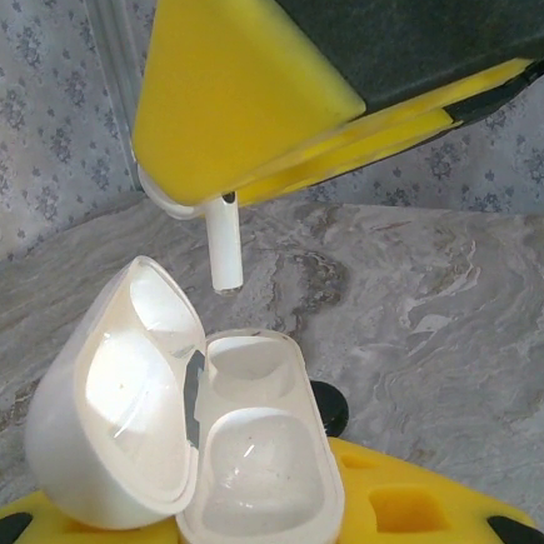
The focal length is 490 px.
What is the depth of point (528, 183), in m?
0.591
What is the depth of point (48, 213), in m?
0.693
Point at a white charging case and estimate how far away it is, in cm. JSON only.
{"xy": [158, 422], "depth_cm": 6.3}
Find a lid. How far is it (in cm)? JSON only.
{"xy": [129, 365], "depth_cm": 6.6}
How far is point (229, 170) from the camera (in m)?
0.064
